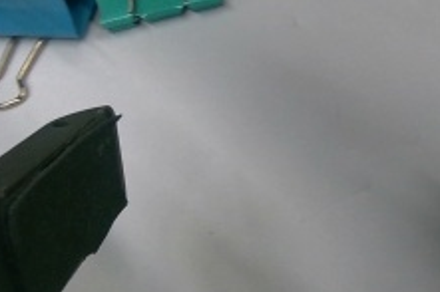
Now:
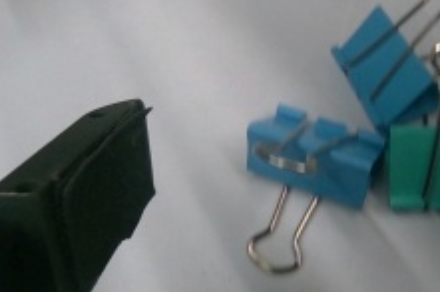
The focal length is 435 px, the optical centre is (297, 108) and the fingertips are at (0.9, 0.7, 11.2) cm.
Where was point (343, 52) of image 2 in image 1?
out of view
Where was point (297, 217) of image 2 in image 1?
[23, 60]
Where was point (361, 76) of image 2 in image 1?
out of view
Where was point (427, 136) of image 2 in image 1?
out of view
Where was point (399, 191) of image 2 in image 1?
[108, 10]
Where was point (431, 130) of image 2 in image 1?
out of view
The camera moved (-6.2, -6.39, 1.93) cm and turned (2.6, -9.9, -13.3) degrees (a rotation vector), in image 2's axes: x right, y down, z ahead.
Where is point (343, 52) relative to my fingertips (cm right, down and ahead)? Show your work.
Same point in image 1: out of view, so can't triangulate
Depth ~ 17.4 cm
Right of the camera = (x - centre x) * depth / focal length = (343 - 297) * 17.4 / 435 = 1.8 cm
Down from the camera = (y - centre y) * depth / focal length = (52 - 108) * 17.4 / 435 = -2.2 cm
Offset = (right, down, depth) - fingertips = (1.8, -2.2, 17.4) - (0.9, 0.7, 11.2) = (0.9, -2.9, 6.2) cm
Between the fingers? no
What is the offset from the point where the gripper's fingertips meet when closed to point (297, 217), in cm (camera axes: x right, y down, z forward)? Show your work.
Same point in image 1: (23, 60)
Lens distortion: small
Without the rotation = (23, 60) rotated by (-2.6, 9.9, 13.3) degrees = (133, 35)
Disparity in y = 35 - 217 = -182 px
Pixels from centre = 35 - 108 = -73 px
Depth = (focal length * move down - pixels from centre * move ahead) / disparity = (435 * (-6.39) - (-73) * 1.93) / (-182) = (-2779.65 - (-140.89)) / (-182) = -2638.76 / (-182) = 14.5 cm
Right of the camera = (x - centre x) * depth / focal length = (297 - 297) * 14.5 / 435 = 0.0 cm
Down from the camera = (y - centre y) * depth / focal length = (217 - 108) * 14.5 / 435 = 3.6 cm
Offset = (right, down, depth) - fingertips = (0.0, 3.6, 14.5) - (0.9, 0.7, 11.2) = (-0.9, 2.9, 3.3) cm
Between the fingers? no
